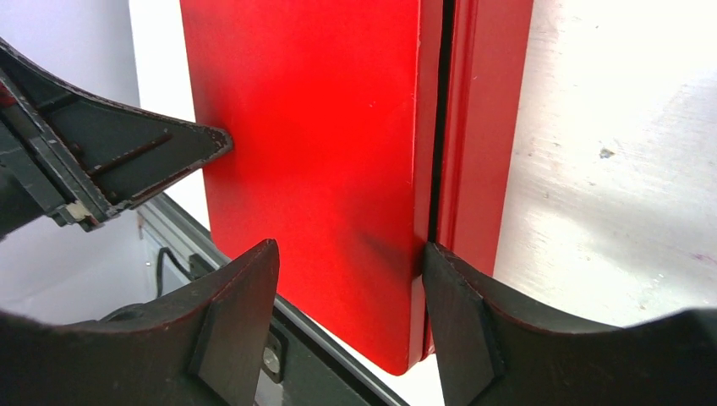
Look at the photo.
<question>what depth is the point at (314, 74) at
Round it.</question>
<answer>6 inches</answer>
<question>Give me the range from the camera to the point at (687, 185). Round it.</question>
<answer>6 inches</answer>
<question>Guess how far the point at (408, 340) is from the lens. Round it.</question>
<answer>6 inches</answer>
<question>What distance separates the point at (101, 46) from the camera? Round it.</question>
<answer>19 inches</answer>
<question>Tell me which of the point at (321, 256) and the point at (198, 79) sits nearer to the lens.</question>
<answer>The point at (321, 256)</answer>
<question>Say the depth of the point at (92, 211). Round it.</question>
<answer>7 inches</answer>
<question>How far apart, point to point, are the point at (198, 79) and the point at (101, 46)? Round it.</question>
<answer>14 inches</answer>
